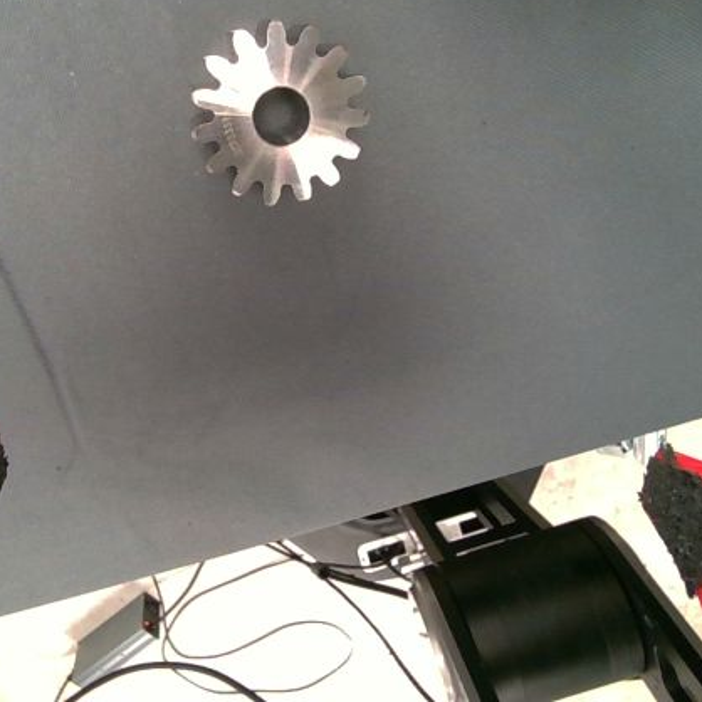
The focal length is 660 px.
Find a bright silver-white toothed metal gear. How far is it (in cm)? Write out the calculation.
Position in the image: (282, 118)
Opposite edges: (281, 22), (281, 190)
Span in the image = 190 - 22 = 168 px
Real span ≈ 4.7 cm
Depth = focal length * real span / span in the image = 660 * 4.7 / 168 = 18.5 cm
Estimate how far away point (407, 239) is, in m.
0.242
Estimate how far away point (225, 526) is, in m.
0.283
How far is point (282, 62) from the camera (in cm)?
18.4
